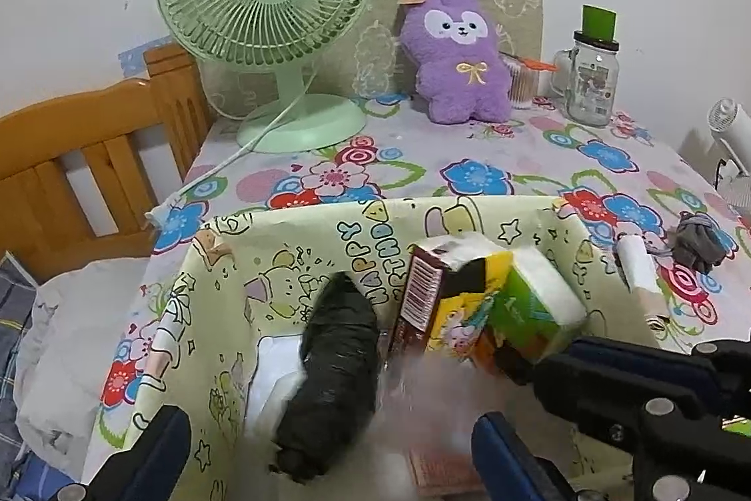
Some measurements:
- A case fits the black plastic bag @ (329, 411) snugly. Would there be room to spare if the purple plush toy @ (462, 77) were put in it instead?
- No
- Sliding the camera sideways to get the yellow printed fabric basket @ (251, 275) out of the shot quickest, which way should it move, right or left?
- Right
